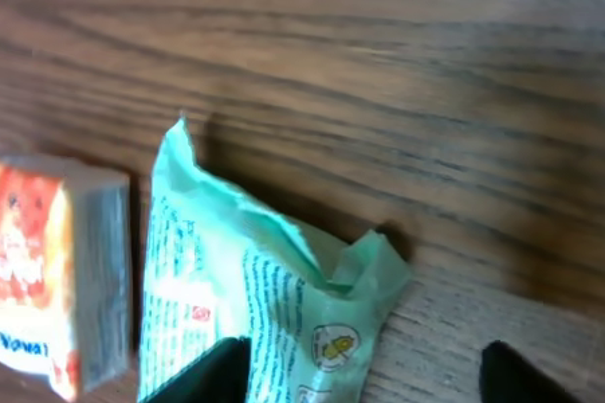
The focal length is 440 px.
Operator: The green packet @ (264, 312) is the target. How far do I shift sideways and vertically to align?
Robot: left 0.024m, up 0.006m
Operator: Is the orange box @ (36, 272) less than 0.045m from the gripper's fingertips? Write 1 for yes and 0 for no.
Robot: 0
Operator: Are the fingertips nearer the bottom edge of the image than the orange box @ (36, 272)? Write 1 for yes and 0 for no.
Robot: 1
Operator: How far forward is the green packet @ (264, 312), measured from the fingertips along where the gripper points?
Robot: 0.009m
